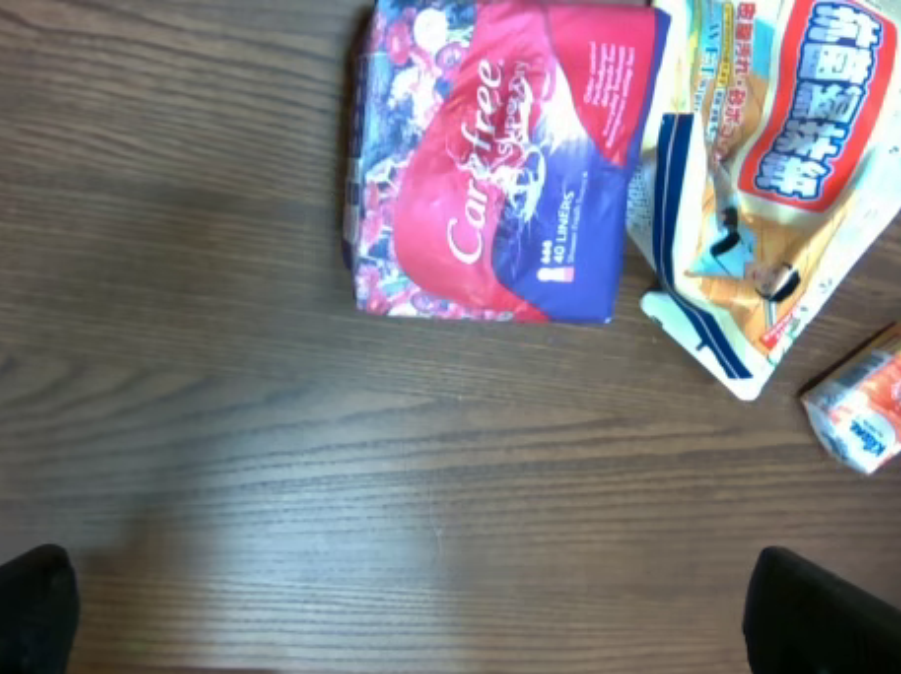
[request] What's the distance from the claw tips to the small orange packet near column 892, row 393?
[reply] ~0.375 meters
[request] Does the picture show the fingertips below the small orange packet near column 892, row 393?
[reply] yes
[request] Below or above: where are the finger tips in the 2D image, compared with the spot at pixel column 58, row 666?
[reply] above
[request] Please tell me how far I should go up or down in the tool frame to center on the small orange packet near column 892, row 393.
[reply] down by 0.101 meters
